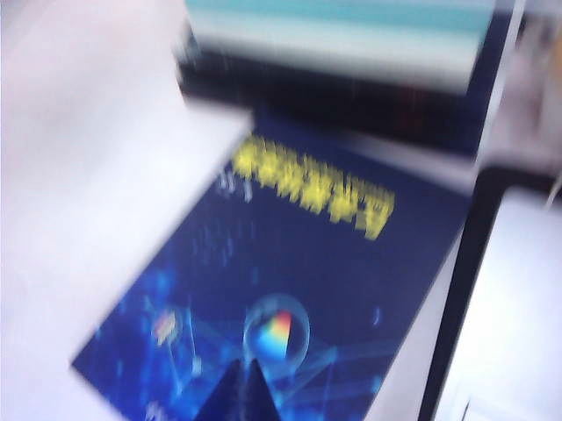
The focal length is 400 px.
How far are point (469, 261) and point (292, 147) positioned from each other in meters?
0.170

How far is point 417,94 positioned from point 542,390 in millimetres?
217

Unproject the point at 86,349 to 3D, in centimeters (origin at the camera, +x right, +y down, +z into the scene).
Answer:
(-15.7, 11.0, 31.5)

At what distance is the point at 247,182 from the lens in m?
0.350

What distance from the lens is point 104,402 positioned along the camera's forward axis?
29.1cm

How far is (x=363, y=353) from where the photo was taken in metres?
0.271

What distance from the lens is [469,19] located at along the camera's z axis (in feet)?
0.901

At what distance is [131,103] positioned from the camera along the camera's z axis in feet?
1.474

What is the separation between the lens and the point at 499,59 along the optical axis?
309 mm

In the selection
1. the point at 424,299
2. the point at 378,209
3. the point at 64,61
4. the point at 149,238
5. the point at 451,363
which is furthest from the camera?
the point at 64,61

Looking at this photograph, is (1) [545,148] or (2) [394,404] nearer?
(2) [394,404]

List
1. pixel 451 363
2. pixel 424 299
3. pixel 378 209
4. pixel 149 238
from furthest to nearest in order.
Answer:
pixel 149 238 > pixel 378 209 > pixel 424 299 > pixel 451 363

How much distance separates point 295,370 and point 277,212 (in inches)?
4.81

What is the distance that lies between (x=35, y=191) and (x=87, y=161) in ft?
0.200

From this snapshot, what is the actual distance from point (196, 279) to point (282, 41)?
0.705 feet

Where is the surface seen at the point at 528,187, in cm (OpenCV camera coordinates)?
(18.6, -1.7, 30.8)

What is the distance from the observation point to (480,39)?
0.282 m

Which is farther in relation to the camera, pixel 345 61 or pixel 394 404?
pixel 345 61

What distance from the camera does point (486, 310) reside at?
25.9 cm

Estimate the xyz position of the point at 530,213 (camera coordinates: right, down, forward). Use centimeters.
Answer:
(16.9, 0.3, 27.7)

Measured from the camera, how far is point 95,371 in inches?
11.96

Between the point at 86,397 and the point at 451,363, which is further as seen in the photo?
the point at 86,397

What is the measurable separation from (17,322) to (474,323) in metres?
0.365
